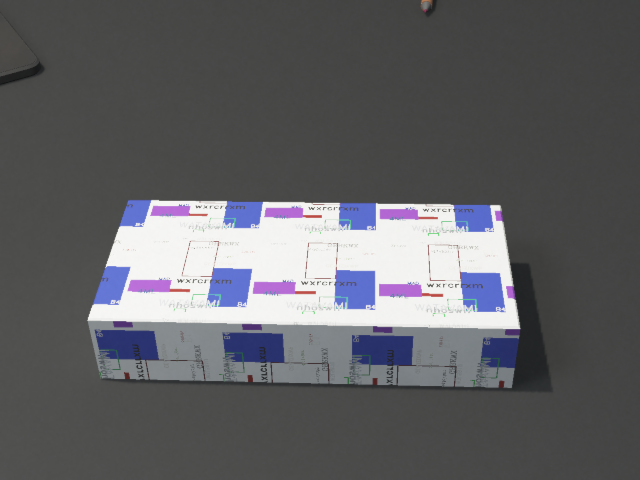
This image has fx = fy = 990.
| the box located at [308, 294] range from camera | 42.0 cm |
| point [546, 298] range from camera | 46.9 cm |
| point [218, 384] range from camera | 43.0 cm |
